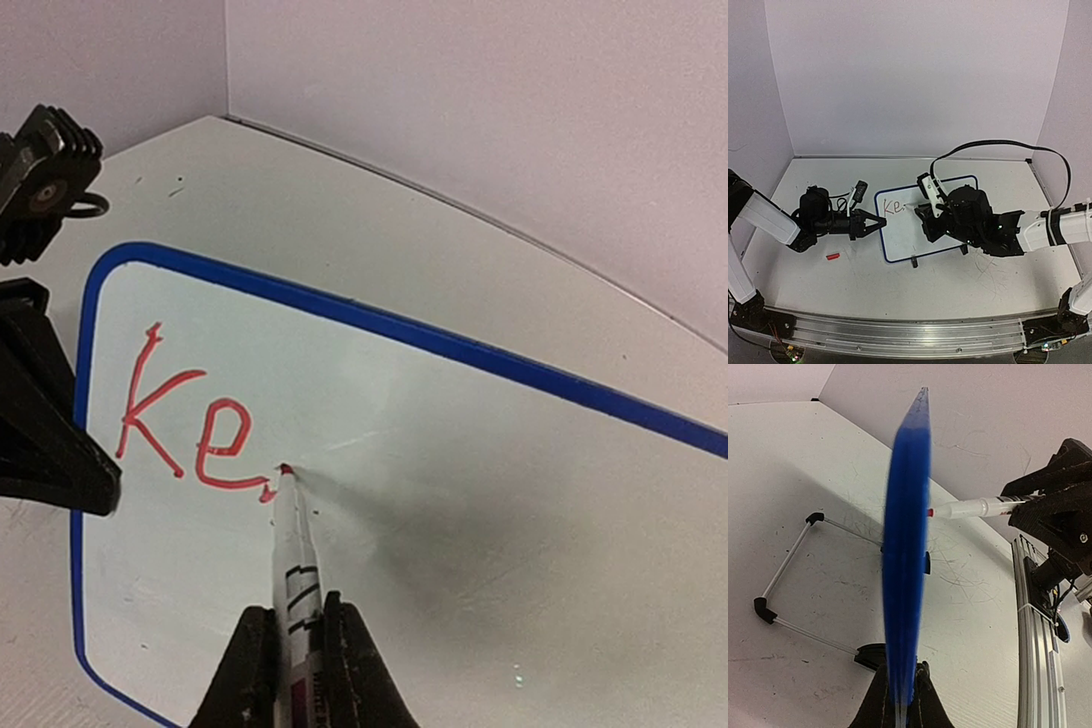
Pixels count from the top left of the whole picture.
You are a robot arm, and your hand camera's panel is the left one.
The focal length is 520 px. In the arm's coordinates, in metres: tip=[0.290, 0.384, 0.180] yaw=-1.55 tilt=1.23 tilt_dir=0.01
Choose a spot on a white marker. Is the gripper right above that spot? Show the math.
White marker: pixel (299, 571)
Going straight down, the gripper lands at: (309, 627)
Gap right in the image ≈ -0.003 m
Gap up in the image ≈ 0.012 m
Image right, in the arm's axes = (cos(yaw), sin(yaw)) = (cos(-1.55), sin(-1.55)) = (0.021, -1.000)
Image up, in the arm's axes = (-sin(yaw), cos(yaw)) = (1.000, 0.021)
Move = gap right × image right + gap up × image up = -0.003 × (0.021, -1.000) + 0.012 × (1.000, 0.021) = (0.012, 0.003) m
Goal = tip + move = (0.290, 0.384) + (0.012, 0.003) = (0.302, 0.387) m
Distance to move = √(0.012² + 0.003²) = 0.012 m
Lined up (within 0.02 m)? 0.012 < 0.02, so yes
